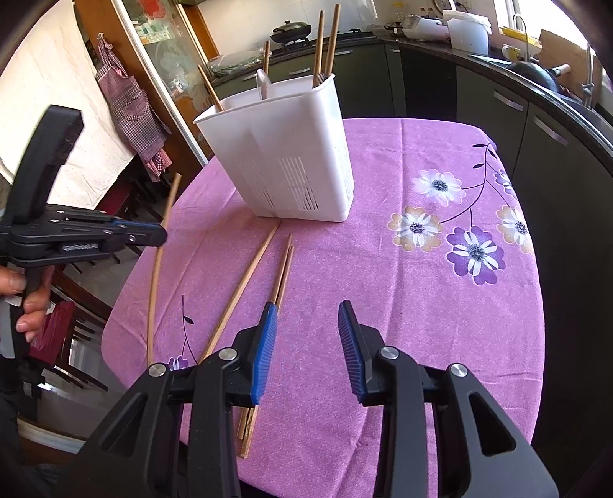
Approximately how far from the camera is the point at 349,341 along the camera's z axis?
0.09 m

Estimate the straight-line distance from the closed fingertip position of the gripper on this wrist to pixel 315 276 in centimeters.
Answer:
11.2

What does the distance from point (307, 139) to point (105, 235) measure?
0.17 metres

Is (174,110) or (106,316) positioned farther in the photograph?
(106,316)

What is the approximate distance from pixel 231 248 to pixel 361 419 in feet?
0.81

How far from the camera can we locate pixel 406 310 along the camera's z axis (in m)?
0.19

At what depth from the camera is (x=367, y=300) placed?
209 mm

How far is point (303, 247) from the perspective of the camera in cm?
26.6

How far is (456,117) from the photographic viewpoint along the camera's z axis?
0.73m

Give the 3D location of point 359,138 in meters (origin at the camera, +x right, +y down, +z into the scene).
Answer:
(0.096, -0.200, 0.373)

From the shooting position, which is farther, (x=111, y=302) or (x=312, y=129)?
(x=111, y=302)

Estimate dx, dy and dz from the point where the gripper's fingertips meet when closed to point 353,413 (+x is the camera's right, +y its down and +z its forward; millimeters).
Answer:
(38, 92, 25)

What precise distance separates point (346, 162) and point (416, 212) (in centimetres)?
10.0

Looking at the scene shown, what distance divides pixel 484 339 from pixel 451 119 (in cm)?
104.5

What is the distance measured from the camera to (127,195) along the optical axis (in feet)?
4.81

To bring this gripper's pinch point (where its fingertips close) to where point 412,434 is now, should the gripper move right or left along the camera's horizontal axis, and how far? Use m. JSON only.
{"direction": "right", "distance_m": 0.026}

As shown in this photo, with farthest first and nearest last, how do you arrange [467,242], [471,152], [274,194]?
1. [471,152]
2. [274,194]
3. [467,242]

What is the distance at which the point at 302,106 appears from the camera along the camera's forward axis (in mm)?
156

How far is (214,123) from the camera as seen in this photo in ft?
0.63

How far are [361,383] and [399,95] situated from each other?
1759mm

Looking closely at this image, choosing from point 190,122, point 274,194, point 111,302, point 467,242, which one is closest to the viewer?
point 467,242

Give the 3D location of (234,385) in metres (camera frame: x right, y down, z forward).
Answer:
(-0.023, 0.043, 0.066)

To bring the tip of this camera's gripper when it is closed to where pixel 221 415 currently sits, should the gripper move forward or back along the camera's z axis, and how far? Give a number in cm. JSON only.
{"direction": "back", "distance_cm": 7.9}

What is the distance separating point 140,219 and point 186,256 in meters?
2.28

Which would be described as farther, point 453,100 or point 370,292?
point 453,100

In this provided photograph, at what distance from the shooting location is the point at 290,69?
4.146 ft

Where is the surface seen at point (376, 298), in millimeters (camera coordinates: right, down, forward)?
(66, 42, 208)
